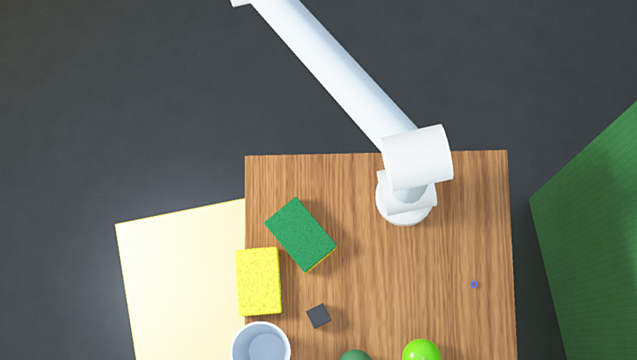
The camera sees the surface at (269, 16) at a depth of 1.3 metres.
The block at (318, 316) appears at a camera distance of 1.5 metres.
The camera is separated from the sponge at (300, 235) by 1.5 metres.
Relative to the camera, the surface at (629, 266) sits at a depth of 1.6 metres.
From the lens, the surface at (239, 190) is about 2.4 metres away.
